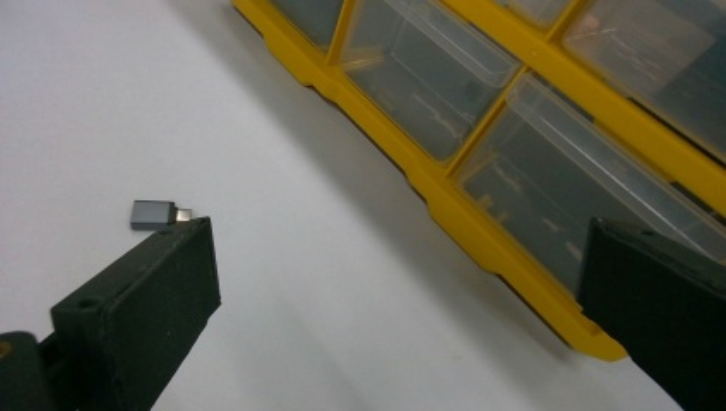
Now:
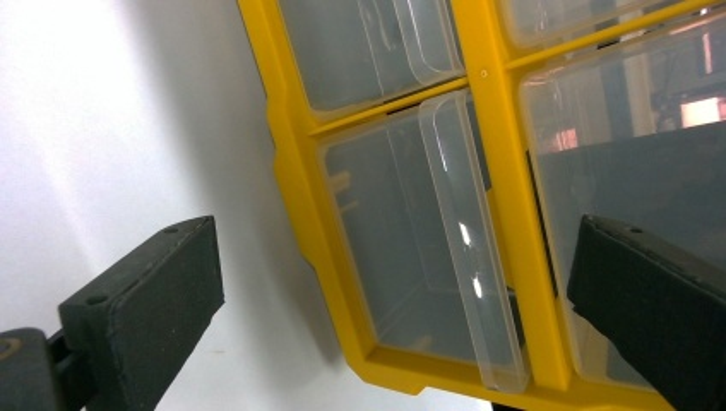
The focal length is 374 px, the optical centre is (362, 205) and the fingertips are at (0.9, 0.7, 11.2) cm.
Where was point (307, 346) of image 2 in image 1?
[532, 347]
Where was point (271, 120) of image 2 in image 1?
[415, 183]
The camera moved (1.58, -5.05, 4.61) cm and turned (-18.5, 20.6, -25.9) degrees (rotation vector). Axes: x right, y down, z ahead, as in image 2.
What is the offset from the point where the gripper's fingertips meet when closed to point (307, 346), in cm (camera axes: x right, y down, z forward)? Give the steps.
Match in image 1: (532, 347)
Lens distortion: small
With the camera's turn undone = (532, 347) rotated by (18.5, -20.6, 25.9) degrees = (342, 241)
Shift in y = 241 - 346 = -105 px
Pixels from centre = 241 - 205 = 36 px
Depth = (focal length × move down - pixels from centre × move ahead) / shift = (374 × (-5.05) - 36 × 4.61) / (-105) = (-1888.7 - 165.96) / (-105) = -2054.66 / (-105) = 19.6 cm
Right of the camera = (x - centre x) × depth / focal length = (307 - 362) × 19.6 / 374 = -2.9 cm
Down from the camera = (y - centre y) × depth / focal length = (346 - 205) × 19.6 / 374 = 7.4 cm
Offset = (right, down, depth) - fingertips = (-2.9, 7.4, 19.6) - (0.9, 0.7, 11.2) = (-3.8, 6.7, 8.4) cm
Between the fingers? no
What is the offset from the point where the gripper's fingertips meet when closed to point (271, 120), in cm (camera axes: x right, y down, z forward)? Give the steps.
Match in image 1: (415, 183)
Lens distortion: small
With the camera's turn undone = (415, 183) rotated by (18.5, -20.6, 25.9) degrees = (315, 54)
Shift in y = 54 - 120 = -66 px
Pixels from centre = 54 - 205 = -151 px
Depth = (focal length × move down - pixels from centre × move ahead) / shift = (374 × (-5.05) - (-151) × 4.61) / (-66) = (-1888.7 - (-696.11)) / (-66) = -1192.59 / (-66) = 18.1 cm
Right of the camera = (x - centre x) × depth / focal length = (271 - 362) × 18.1 / 374 = -4.4 cm
Down from the camera = (y - centre y) × depth / focal length = (120 - 205) × 18.1 / 374 = -4.1 cm
Offset = (right, down, depth) - fingertips = (-4.4, -4.1, 18.1) - (0.9, 0.7, 11.2) = (-5.3, -4.8, 6.9) cm
Between the fingers? no
